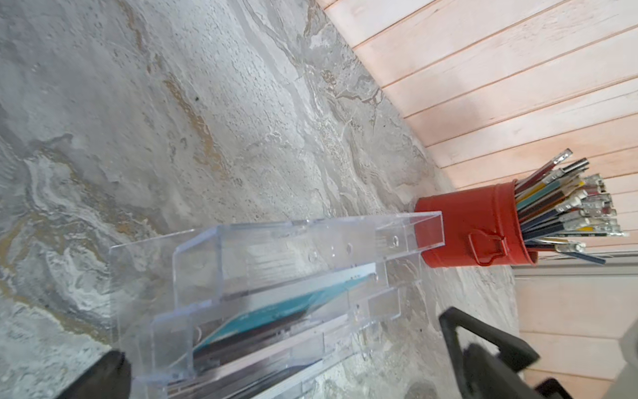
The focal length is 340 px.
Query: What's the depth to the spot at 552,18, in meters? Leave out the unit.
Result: 0.388
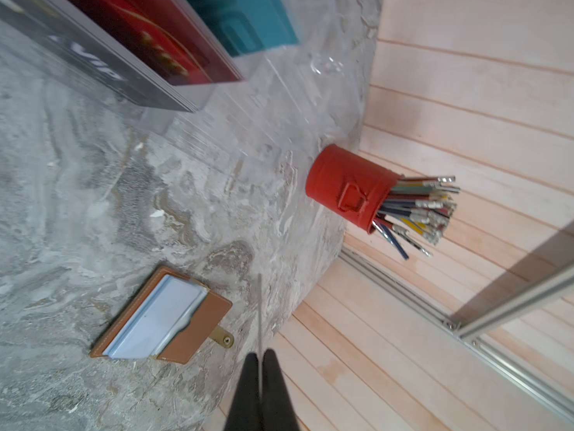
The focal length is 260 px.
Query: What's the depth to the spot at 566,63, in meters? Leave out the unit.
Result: 0.333
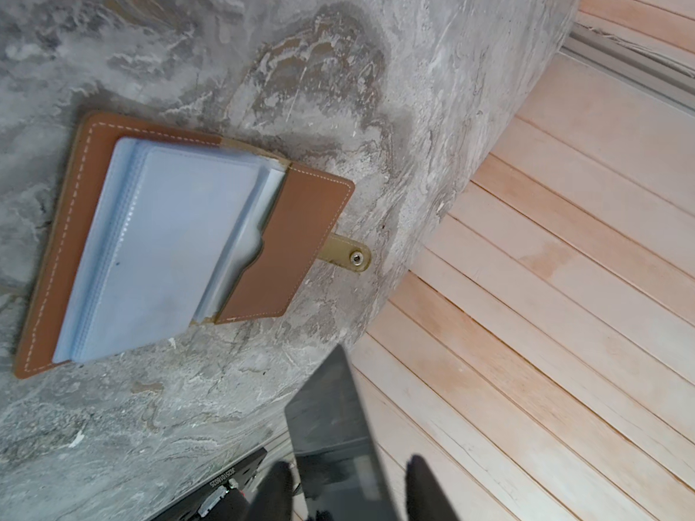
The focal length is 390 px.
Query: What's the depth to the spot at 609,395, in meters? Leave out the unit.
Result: 0.625
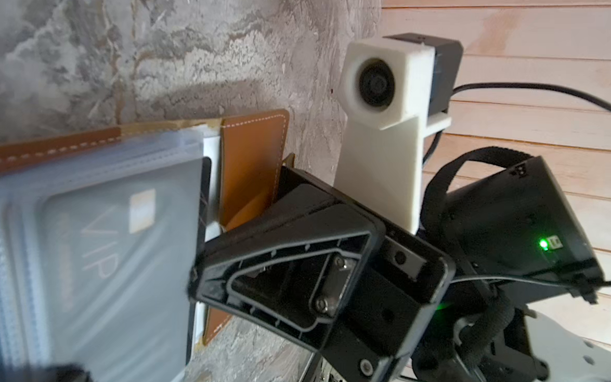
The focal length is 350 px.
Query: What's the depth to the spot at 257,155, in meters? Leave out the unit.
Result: 0.163
